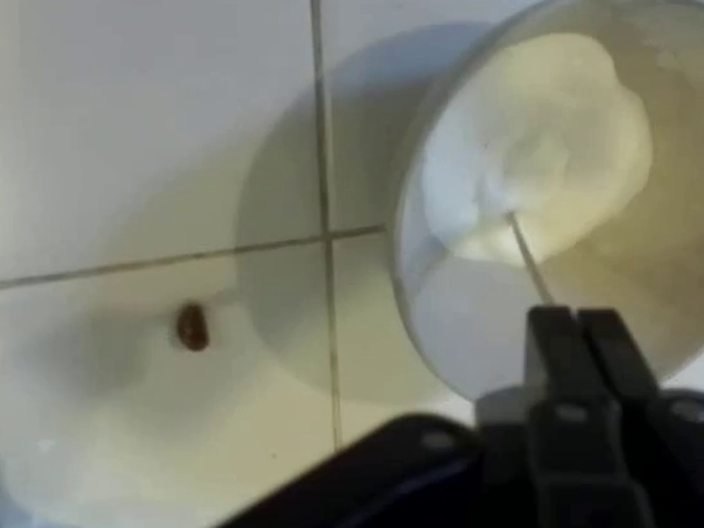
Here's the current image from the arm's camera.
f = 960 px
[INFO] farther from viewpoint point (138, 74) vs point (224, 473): point (224, 473)
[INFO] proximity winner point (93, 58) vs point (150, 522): point (93, 58)
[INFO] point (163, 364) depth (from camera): 30.1 cm
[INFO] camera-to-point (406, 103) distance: 29.2 cm
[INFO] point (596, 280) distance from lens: 31.9 cm
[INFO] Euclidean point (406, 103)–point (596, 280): 9.0 cm
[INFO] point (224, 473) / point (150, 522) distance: 2.9 cm
